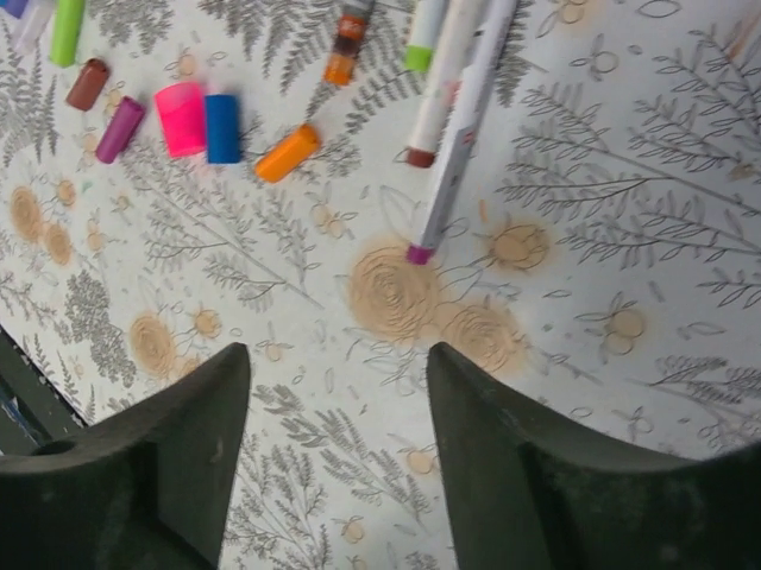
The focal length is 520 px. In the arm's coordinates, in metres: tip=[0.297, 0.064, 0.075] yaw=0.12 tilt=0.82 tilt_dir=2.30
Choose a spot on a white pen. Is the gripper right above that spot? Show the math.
White pen: pixel (491, 36)
Spot straight below the gripper: (434, 300)
Error right in the image ~ 0.021 m
Error up in the image ~ 0.096 m
Image right, in the arm's axes = (cos(yaw), sin(yaw)) = (cos(0.12), sin(0.12)) = (0.993, 0.120)
Image up, in the arm's axes = (-sin(yaw), cos(yaw)) = (-0.120, 0.993)
Move = error right * image right + error up * image up = 0.021 * (0.993, 0.120) + 0.096 * (-0.120, 0.993) = (0.009, 0.098) m
Goal = tip + move = (0.297, 0.064) + (0.009, 0.098) = (0.306, 0.162) m
Length of the move = sqrt(0.009**2 + 0.098**2) = 0.098 m
Lined up (within 0.02 m)? 0.098 >= 0.02, so no
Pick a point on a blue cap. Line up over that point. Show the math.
Blue cap: pixel (221, 103)
Spot straight below the gripper: (434, 300)
Error right in the image ~ -0.100 m
Error up in the image ~ 0.083 m
Image right, in the arm's axes = (cos(yaw), sin(yaw)) = (cos(0.12), sin(0.12)) = (0.993, 0.120)
Image up, in the arm's axes = (-sin(yaw), cos(yaw)) = (-0.120, 0.993)
Move = error right * image right + error up * image up = -0.100 * (0.993, 0.120) + 0.083 * (-0.120, 0.993) = (-0.109, 0.070) m
Goal = tip + move = (0.297, 0.064) + (-0.109, 0.070) = (0.188, 0.134) m
Length of the move = sqrt((-0.109)**2 + 0.070**2) = 0.130 m
Lined up already (within 0.02 m)? 0.130 >= 0.02, so no
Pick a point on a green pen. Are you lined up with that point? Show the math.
Green pen: pixel (67, 50)
Spot straight below the gripper: (434, 300)
Error right in the image ~ -0.223 m
Error up in the image ~ 0.122 m
Image right, in the arm's axes = (cos(yaw), sin(yaw)) = (cos(0.12), sin(0.12)) = (0.993, 0.120)
Image up, in the arm's axes = (-sin(yaw), cos(yaw)) = (-0.120, 0.993)
Move = error right * image right + error up * image up = -0.223 * (0.993, 0.120) + 0.122 * (-0.120, 0.993) = (-0.236, 0.094) m
Goal = tip + move = (0.297, 0.064) + (-0.236, 0.094) = (0.061, 0.158) m
Length of the move = sqrt((-0.236)**2 + 0.094**2) = 0.254 m
Lined up (within 0.02 m)? 0.254 >= 0.02, so no
